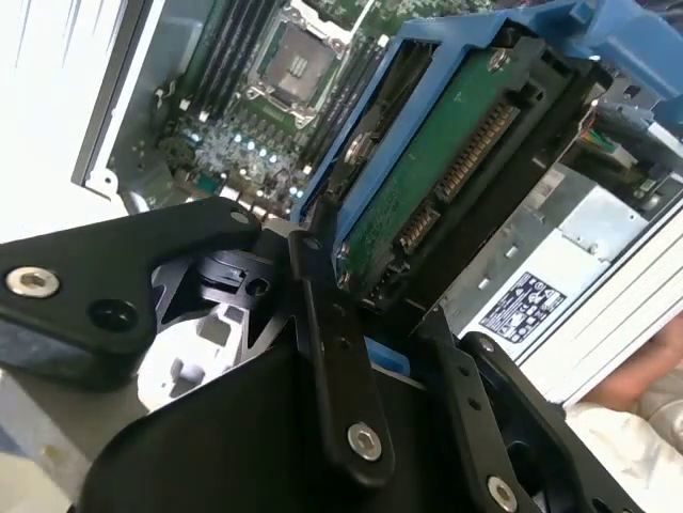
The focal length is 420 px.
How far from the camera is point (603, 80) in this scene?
0.086 metres

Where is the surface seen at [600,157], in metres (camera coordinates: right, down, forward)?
(0.250, -0.093, 0.402)

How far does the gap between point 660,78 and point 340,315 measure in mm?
76

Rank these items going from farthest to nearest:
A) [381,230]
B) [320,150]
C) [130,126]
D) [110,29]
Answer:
1. [320,150]
2. [130,126]
3. [110,29]
4. [381,230]

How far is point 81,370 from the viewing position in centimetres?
6.2

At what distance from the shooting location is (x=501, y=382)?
109 mm

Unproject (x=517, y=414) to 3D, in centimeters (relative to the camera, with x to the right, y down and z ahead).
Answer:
(4.3, 3.9, 10.3)

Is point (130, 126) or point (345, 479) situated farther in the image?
point (130, 126)

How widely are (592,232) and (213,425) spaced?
1.195ft

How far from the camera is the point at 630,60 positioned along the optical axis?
0.077 meters

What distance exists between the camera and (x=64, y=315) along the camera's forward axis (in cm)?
6.3

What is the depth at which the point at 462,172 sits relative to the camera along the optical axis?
0.326 ft

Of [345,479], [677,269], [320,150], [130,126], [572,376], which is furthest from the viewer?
[572,376]

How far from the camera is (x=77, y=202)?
0.322m

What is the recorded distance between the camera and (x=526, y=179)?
0.316 feet

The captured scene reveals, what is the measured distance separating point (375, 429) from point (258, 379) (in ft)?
0.075

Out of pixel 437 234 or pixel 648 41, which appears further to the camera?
pixel 437 234

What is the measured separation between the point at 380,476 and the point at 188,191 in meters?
0.424

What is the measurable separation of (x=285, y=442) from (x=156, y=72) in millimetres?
368

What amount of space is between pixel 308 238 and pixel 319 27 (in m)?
0.353

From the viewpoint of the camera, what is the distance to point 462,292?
16.39 inches

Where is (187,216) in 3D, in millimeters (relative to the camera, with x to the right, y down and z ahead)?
(-36, -9, 99)

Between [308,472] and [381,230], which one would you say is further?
[381,230]
